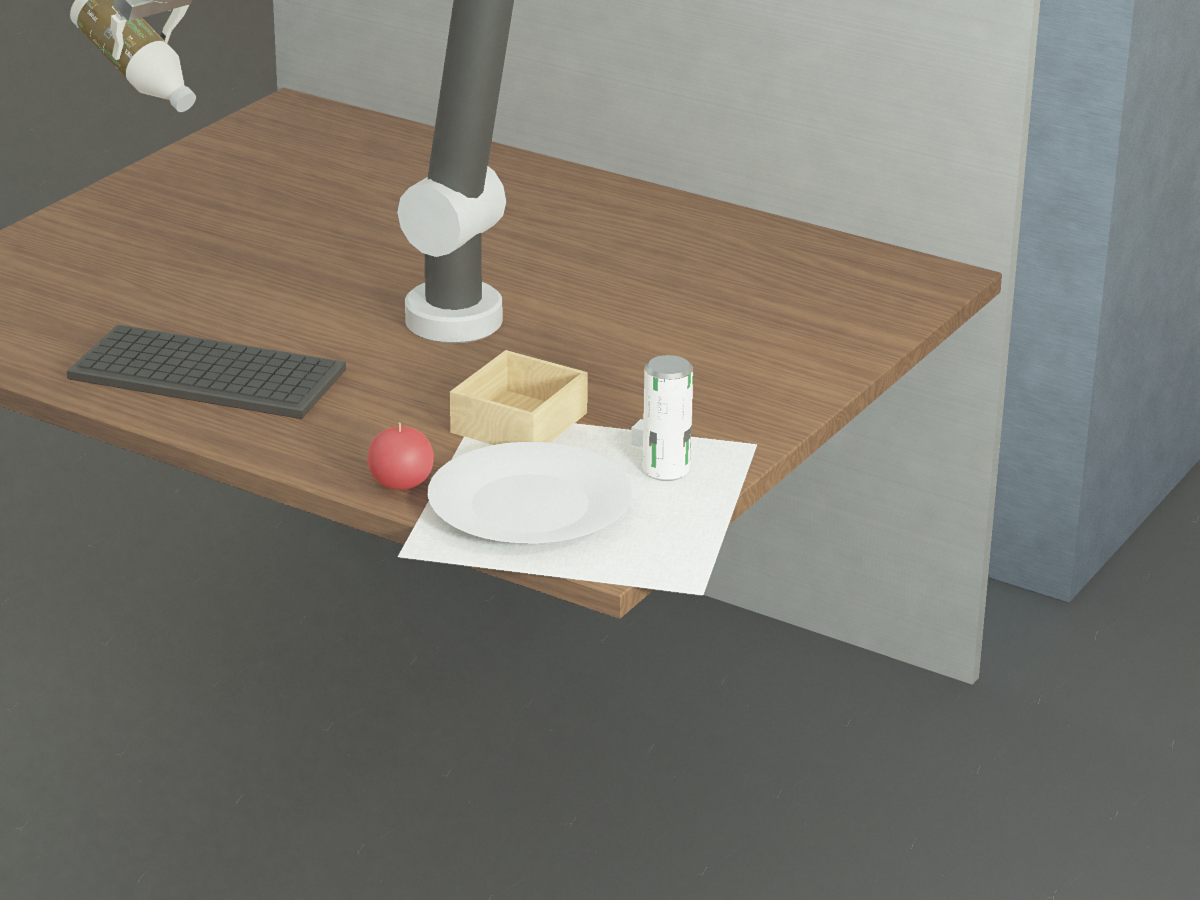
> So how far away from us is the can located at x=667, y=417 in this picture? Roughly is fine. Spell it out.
Three hundred eight centimetres.
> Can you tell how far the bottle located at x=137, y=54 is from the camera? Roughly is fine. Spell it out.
Three hundred fifty-two centimetres.
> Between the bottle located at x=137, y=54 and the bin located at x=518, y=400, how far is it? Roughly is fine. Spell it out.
Sixty-nine centimetres.
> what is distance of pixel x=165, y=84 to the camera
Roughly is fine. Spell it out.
Three hundred fifty-one centimetres.
